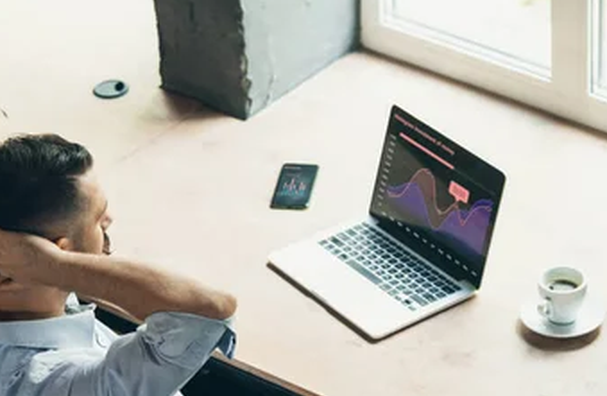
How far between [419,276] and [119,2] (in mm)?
1488

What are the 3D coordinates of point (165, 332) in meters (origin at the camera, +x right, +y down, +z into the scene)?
(-0.21, 0.21, 2.65)

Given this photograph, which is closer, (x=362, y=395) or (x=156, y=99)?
(x=362, y=395)

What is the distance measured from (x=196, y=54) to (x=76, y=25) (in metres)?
0.52

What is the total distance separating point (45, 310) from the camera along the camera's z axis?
2.78 m

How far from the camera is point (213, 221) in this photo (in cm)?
351

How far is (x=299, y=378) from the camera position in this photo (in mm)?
3049

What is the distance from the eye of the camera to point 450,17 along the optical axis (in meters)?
4.00

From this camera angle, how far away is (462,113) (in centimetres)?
383

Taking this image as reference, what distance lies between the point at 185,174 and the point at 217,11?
40 centimetres

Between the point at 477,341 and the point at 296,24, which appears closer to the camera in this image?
the point at 477,341

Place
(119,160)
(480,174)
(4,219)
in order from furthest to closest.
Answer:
(119,160), (480,174), (4,219)

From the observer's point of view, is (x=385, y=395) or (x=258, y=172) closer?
(x=385, y=395)

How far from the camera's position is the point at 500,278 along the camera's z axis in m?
3.29

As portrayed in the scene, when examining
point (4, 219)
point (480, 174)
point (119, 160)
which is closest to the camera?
point (4, 219)

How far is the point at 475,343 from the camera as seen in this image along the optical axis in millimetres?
3124

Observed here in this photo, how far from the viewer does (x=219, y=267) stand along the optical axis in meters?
3.36

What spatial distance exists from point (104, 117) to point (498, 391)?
1326 mm

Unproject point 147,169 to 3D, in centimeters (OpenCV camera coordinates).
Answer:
(-33, -6, 371)

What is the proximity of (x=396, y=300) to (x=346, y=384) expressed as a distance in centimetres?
26

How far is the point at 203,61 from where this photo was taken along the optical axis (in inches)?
155

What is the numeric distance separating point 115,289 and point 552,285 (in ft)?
2.92

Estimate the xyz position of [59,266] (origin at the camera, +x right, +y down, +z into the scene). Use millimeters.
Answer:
(-374, 105, 2652)
